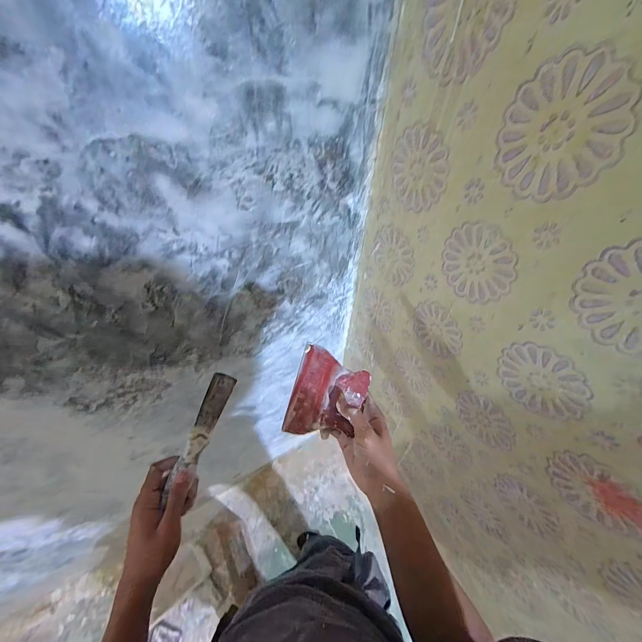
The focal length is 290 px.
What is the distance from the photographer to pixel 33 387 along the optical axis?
1.466 feet

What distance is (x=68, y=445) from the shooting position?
592 mm

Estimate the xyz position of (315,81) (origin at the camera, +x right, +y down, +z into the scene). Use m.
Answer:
(-0.007, -0.281, 0.339)

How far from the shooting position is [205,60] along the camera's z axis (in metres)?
0.278

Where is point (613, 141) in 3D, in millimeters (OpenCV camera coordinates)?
(229, -141, 226)

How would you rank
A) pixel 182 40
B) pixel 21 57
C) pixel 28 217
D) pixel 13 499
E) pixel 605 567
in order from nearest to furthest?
pixel 21 57
pixel 182 40
pixel 28 217
pixel 605 567
pixel 13 499

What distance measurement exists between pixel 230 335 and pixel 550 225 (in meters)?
0.533

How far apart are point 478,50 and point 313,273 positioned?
38.8 cm

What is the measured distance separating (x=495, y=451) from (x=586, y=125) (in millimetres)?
474

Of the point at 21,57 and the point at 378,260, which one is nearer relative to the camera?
the point at 21,57

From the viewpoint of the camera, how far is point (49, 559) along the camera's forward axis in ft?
3.201

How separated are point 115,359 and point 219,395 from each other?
8.29 inches

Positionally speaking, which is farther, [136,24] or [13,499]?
[13,499]

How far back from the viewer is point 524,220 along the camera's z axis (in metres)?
0.307

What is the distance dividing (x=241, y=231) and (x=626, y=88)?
1.344 ft

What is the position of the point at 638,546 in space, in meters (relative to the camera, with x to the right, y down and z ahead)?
(0.374, 0.265, 0.340)

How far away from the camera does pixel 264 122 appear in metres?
0.342

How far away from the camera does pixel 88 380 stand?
494mm

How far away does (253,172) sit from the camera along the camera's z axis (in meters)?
0.379

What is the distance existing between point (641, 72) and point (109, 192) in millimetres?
471

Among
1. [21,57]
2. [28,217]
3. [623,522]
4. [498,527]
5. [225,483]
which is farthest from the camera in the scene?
[225,483]

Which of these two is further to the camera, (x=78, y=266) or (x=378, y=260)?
(x=378, y=260)

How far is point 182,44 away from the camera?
263 millimetres
